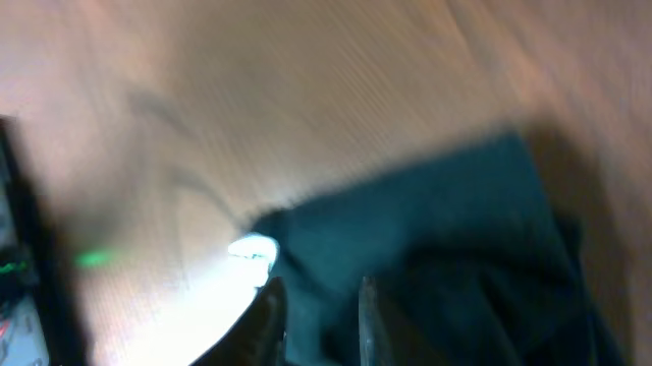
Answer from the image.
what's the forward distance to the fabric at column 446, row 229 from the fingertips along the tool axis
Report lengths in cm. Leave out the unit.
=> 7.5
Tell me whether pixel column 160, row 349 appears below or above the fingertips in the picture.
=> below
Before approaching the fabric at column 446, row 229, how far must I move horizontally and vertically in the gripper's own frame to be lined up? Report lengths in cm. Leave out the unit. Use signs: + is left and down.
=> [-6.4, 2.3]
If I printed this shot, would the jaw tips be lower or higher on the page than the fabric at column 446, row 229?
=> lower
